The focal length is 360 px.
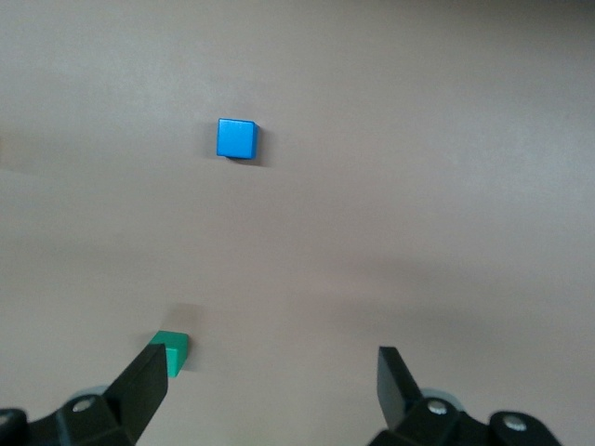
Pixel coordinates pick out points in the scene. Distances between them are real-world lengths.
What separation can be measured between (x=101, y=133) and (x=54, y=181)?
0.352 feet

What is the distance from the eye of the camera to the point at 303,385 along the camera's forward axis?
1.987 ft

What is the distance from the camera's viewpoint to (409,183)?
21.46 inches

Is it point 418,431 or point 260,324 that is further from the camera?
point 260,324

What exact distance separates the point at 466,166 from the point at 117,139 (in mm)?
525

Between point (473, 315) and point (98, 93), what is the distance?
67.4 centimetres

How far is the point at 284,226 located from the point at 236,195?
0.086 metres

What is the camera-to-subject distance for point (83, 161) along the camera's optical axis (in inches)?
21.22

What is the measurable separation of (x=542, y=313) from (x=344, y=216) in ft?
1.195

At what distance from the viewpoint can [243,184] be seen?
54.5 centimetres

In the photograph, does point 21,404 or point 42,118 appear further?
point 21,404

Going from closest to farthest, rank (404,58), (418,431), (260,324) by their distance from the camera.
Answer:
(418,431) → (404,58) → (260,324)

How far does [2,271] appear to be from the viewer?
22.43 inches

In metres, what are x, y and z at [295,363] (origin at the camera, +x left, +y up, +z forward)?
(0.008, -0.232, 0.599)

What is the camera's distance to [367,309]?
58.1cm

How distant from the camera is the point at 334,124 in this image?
530 millimetres

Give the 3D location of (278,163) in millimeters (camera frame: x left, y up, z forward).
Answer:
(32, 91, 540)

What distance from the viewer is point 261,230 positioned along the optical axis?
1.831ft

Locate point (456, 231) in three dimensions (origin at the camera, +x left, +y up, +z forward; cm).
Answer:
(-24.3, -1.1, 55.8)

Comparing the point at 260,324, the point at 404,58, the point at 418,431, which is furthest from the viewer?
the point at 260,324

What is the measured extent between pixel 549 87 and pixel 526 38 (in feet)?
0.258

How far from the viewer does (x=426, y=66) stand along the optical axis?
0.515 metres
